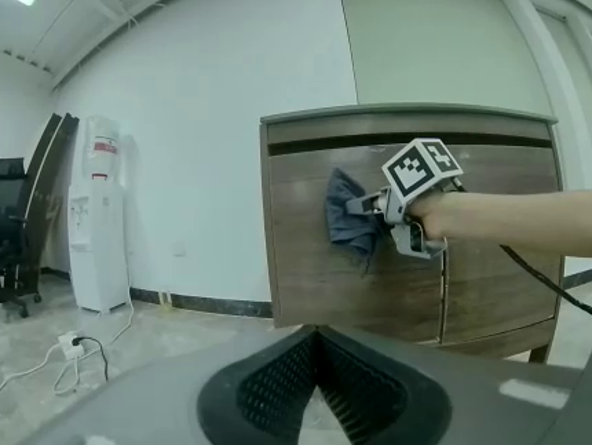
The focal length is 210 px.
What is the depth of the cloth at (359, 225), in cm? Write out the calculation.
Physical size: about 13.2 cm
Edge pixels: (325, 197), (379, 241)
Apparent size = sqrt((379 - 325)^2 + (241 - 197)^2) = 70 px
Depth = focal length * physical size / apparent size = 210 * 13.2 / 70 = 39.6 cm
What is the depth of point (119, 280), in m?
1.052
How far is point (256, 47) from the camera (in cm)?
98.0
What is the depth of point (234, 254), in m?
1.033
